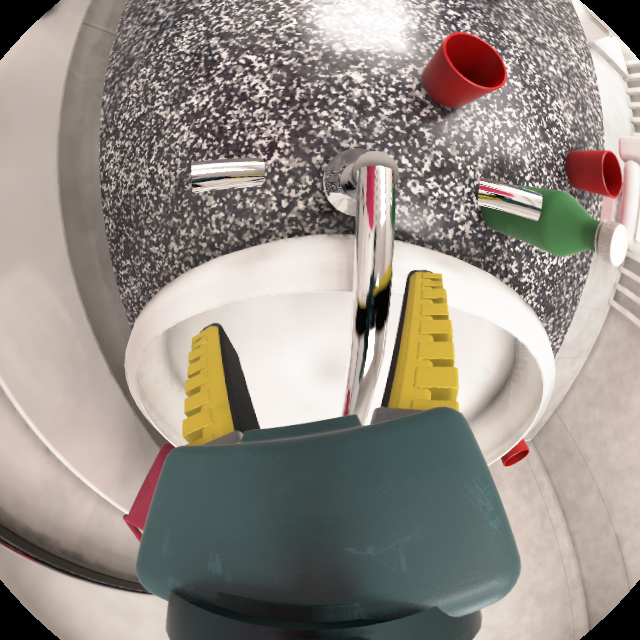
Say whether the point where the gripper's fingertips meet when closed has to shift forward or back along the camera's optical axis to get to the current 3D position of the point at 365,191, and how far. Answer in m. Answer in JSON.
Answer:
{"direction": "back", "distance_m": 0.036}

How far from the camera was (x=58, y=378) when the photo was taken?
23.8cm

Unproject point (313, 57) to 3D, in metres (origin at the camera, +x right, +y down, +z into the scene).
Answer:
(-0.007, -0.290, 0.163)

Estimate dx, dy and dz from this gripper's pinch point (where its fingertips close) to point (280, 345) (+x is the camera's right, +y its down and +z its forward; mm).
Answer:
(-52, 36, 200)

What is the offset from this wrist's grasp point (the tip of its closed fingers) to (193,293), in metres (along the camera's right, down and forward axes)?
(-0.101, -0.021, 0.045)

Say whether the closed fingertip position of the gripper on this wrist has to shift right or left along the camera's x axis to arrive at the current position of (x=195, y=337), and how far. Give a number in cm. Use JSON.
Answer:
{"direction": "left", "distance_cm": 6.8}

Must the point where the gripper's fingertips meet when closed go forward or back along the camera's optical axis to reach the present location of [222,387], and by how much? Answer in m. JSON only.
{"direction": "back", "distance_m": 0.051}

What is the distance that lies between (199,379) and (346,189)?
187mm

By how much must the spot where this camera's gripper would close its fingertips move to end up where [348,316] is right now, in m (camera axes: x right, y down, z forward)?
(0.039, -0.003, 0.170)

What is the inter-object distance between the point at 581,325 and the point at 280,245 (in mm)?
2218

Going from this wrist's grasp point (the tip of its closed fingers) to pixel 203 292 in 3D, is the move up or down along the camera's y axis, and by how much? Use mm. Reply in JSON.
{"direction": "up", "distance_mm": 21}

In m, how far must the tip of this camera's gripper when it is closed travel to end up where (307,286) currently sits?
0.037

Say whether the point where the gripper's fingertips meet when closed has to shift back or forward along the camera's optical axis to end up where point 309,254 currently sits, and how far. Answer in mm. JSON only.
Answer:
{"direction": "forward", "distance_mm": 32}

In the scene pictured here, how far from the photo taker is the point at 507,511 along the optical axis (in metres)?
1.231

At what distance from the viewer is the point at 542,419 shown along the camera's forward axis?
5.374 feet

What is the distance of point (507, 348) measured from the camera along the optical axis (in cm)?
31.2

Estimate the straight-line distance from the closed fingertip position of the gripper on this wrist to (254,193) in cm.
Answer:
19.4

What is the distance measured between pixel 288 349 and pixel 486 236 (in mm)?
305

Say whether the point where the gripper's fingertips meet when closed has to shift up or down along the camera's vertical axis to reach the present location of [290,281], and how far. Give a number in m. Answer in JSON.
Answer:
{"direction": "up", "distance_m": 0.026}

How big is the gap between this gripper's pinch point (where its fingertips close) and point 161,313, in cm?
15.4
